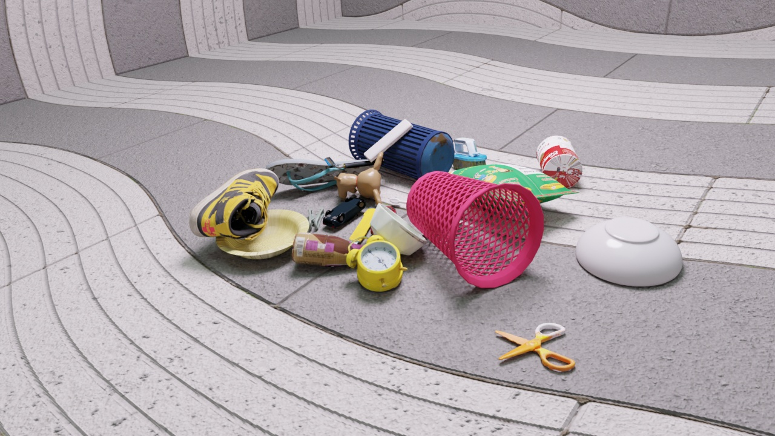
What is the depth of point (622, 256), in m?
0.952
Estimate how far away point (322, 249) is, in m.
1.010
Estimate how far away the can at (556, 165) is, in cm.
129.0
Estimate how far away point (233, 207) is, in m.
1.085
